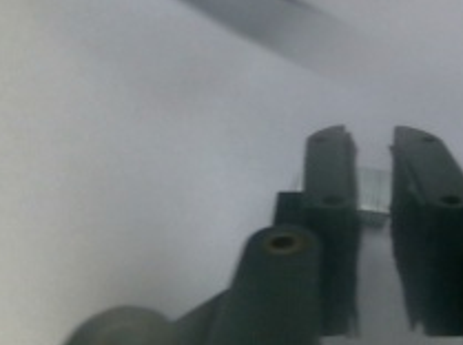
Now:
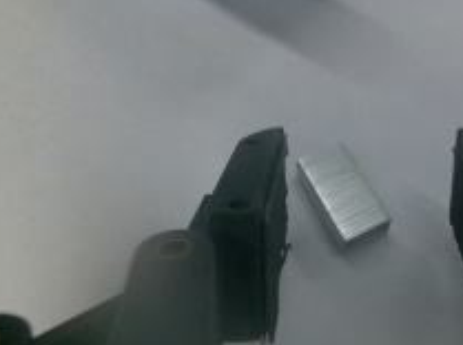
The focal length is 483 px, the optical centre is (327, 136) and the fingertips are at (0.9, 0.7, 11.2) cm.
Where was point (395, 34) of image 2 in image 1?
[369, 36]
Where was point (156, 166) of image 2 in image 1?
[156, 170]
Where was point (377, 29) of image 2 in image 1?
[352, 32]
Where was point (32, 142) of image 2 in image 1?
[32, 149]
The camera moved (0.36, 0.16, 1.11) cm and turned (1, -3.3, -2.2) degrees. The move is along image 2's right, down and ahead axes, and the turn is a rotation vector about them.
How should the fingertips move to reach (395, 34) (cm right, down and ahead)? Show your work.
Match in image 1: (369, 36)
Lens distortion: small
With the camera's turn undone = (369, 36) rotated by (-1, 3.3, 2.2) degrees = (401, 46)
Parallax in y = 46 - 34 = 12 px
Pixels from centre = 46 - 136 = -90 px
Depth = (focal length × move down - pixels from centre × move ahead) / parallax = (483 × 0.16 - (-90) × 1.11) / 12 = (77.28 - (-99.9)) / 12 = 177.18 / 12 = 14.8 cm
Right of the camera = (x - centre x) × depth / focal length = (395 - 327) × 14.8 / 483 = 2.1 cm
Down from the camera = (y - centre y) × depth / focal length = (34 - 136) × 14.8 / 483 = -3.1 cm
From the fingertips = (right, down, depth) - fingertips = (2.1, -3.1, 14.8) - (0.9, 0.7, 11.2) = (1.2, -3.8, 3.6) cm
Between the fingers? no
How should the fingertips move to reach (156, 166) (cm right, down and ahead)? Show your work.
Match in image 1: (156, 170)
Lens distortion: small
With the camera's turn undone = (156, 170) rotated by (-1, 3.3, 2.2) degrees = (185, 172)
Parallax in x = 185 - 156 = 29 px
Pixels from centre = 185 - 327 = -142 px
Depth = (focal length × move right - pixels from centre × move ahead) / parallax = (483 × 0.36 - (-142) × 1.11) / 29 = (173.88 - (-157.62)) / 29 = 331.5 / 29 = 11.4 cm
Right of the camera = (x - centre x) × depth / focal length = (156 - 327) × 11.4 / 483 = -4.0 cm
Down from the camera = (y - centre y) × depth / focal length = (166 - 136) × 11.4 / 483 = 0.7 cm
From the fingertips = (right, down, depth) - fingertips = (-4.0, 0.7, 11.4) - (0.9, 0.7, 11.2) = (-4.9, 0.0, 0.2) cm
Between the fingers? maybe
